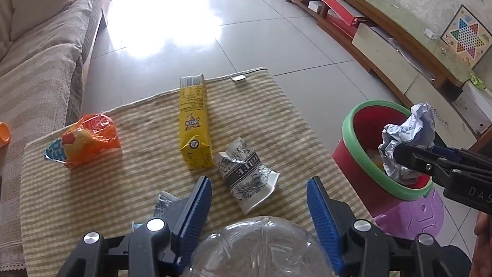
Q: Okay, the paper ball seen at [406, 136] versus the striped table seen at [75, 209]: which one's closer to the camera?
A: Closer: the paper ball
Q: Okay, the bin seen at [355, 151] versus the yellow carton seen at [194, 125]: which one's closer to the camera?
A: Closer: the yellow carton
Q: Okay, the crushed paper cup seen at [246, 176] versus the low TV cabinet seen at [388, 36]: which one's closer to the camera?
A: Closer: the crushed paper cup
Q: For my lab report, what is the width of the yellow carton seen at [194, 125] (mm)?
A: 38 mm
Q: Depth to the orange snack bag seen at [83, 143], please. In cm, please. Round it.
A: 25 cm.
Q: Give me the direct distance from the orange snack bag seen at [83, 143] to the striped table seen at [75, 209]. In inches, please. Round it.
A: 4 in
